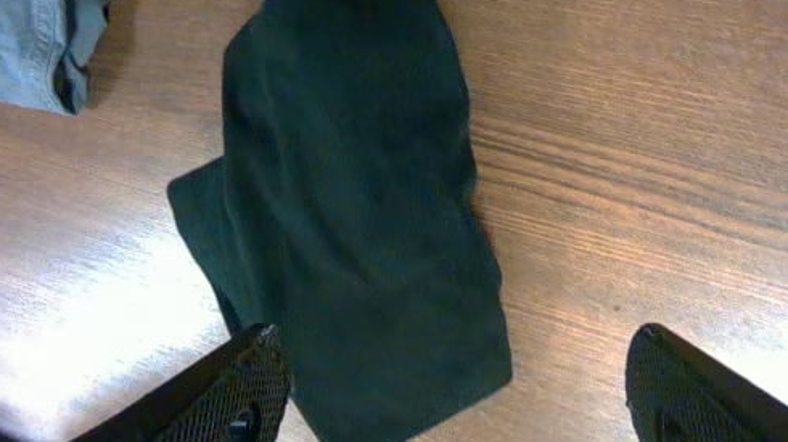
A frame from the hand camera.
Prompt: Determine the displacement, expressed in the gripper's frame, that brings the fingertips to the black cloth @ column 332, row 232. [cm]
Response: 6 left, 8 down, 16 forward

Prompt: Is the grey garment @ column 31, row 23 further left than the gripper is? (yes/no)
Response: yes

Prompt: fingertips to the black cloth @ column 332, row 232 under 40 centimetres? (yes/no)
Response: yes

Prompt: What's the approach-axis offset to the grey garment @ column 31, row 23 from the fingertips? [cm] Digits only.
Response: 28

